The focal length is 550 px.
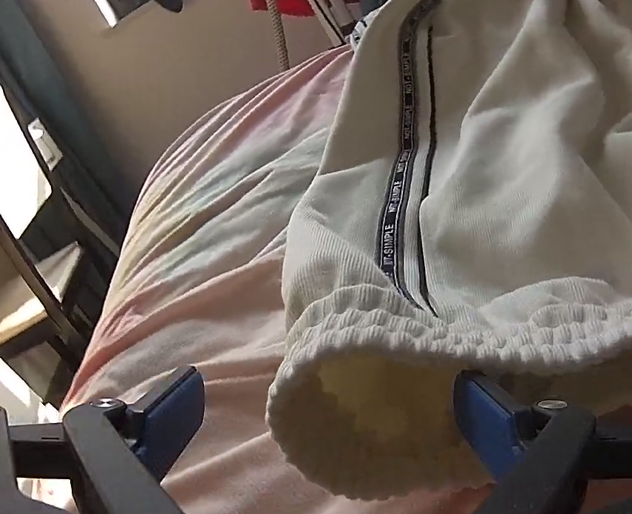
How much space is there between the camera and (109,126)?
186.3 cm

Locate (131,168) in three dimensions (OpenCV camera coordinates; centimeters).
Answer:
(-68.7, -32.6, 195.1)

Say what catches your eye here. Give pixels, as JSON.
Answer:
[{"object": "pink bed", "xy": [208, 292]}]

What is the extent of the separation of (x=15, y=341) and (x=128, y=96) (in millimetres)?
943

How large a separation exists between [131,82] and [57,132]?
0.327m

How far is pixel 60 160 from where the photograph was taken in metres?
1.627

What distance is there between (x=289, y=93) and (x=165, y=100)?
52.54 inches

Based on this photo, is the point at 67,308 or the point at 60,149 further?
the point at 60,149

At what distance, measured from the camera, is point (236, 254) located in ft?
1.408

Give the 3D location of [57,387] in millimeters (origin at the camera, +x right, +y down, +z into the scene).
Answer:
(-882, 450, 1693)

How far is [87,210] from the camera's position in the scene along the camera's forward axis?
1.871m

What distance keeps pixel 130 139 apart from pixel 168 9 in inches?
19.94

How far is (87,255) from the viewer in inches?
60.00

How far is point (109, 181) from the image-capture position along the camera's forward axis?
1901mm

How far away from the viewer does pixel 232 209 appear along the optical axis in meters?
0.477

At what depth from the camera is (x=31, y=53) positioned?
5.305 feet
